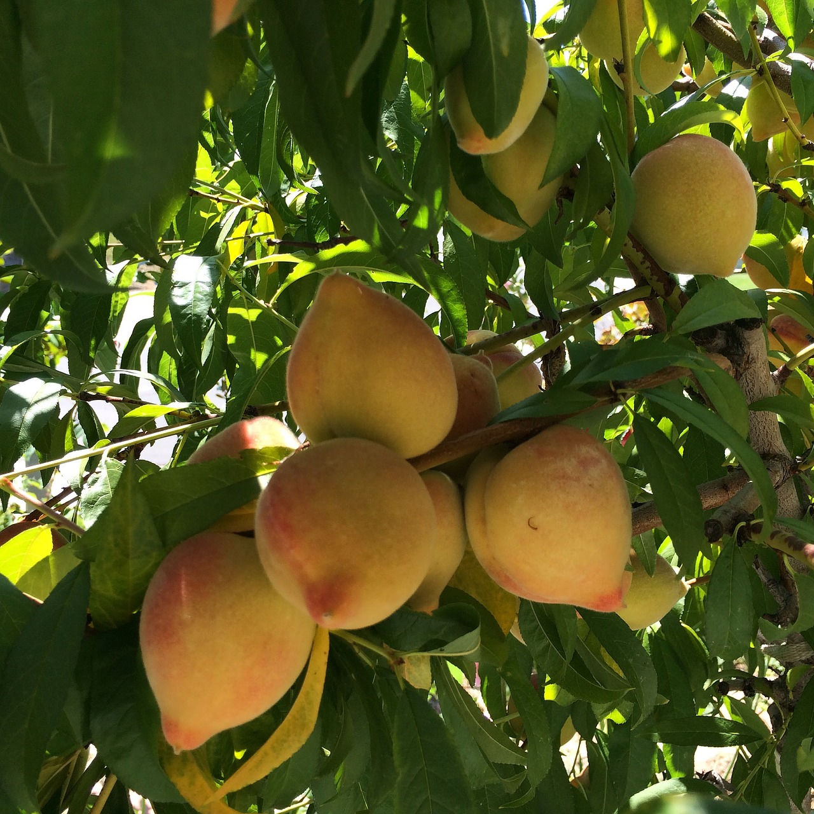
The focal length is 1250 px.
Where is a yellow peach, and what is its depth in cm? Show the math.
Position in the image: (345, 532)
Edges: (333, 439), (357, 625)
Apparent size = √((357 − 333)² + (625 − 439)²) = 188 px
Physical size ≈ 6.5 cm
Depth = focal length × physical size ÷ apparent size = 1250 × 6.5 ÷ 188 = 43.2 cm
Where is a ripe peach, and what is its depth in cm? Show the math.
Position in the image: (217, 637)
Edges: (209, 737), (222, 533)
Apparent size = √((222 − 209)² + (737 − 533)²) = 204 px
Physical size ≈ 7.2 cm
Depth = focal length × physical size ÷ apparent size = 1250 × 7.2 ÷ 204 = 44.1 cm
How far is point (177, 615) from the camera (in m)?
0.439
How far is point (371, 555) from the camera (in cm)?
42.8
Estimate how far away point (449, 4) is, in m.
0.437
